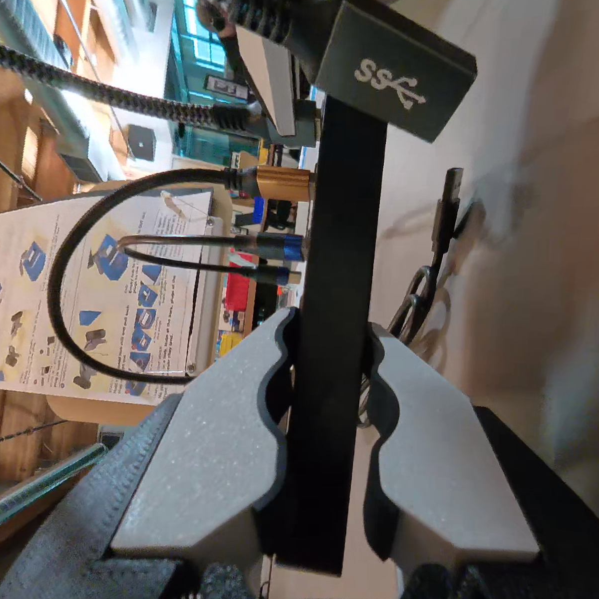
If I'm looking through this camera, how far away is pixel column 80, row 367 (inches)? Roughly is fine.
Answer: 22
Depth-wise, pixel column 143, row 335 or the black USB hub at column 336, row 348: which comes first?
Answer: black USB hub at column 336, row 348
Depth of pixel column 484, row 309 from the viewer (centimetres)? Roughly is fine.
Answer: 15
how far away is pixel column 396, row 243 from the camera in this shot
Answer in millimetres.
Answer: 263
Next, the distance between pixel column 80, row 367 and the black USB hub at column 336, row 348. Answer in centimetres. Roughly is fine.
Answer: 53
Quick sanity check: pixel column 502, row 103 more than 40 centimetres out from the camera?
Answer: Nope.
